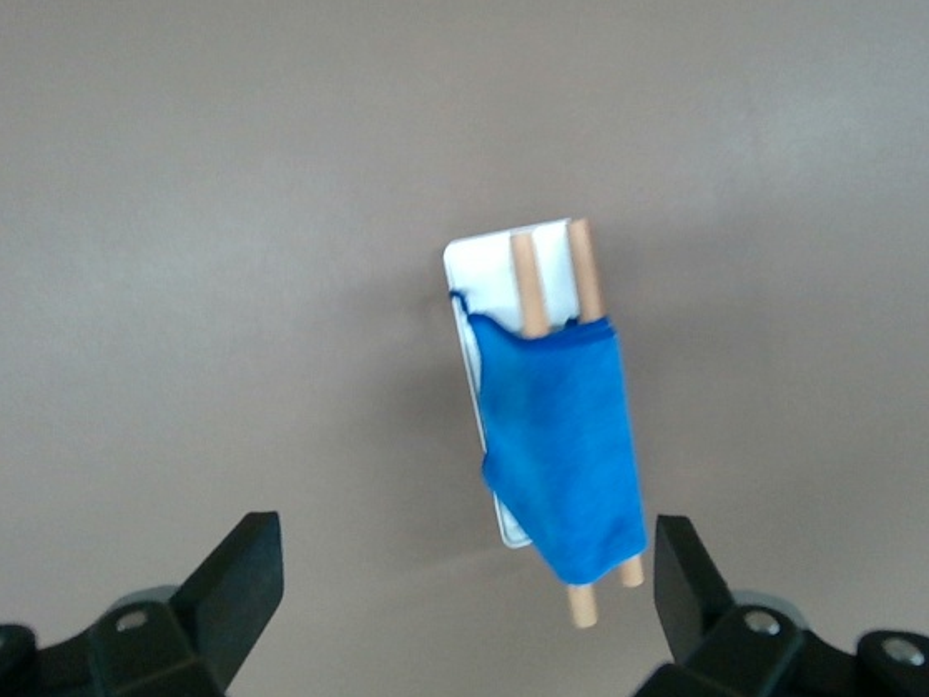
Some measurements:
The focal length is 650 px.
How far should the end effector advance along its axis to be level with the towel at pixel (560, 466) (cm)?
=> Looks like 20.8 centimeters.
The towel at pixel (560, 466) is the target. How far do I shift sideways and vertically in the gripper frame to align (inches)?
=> You'd move 1.6 inches to the right and 1.8 inches down.
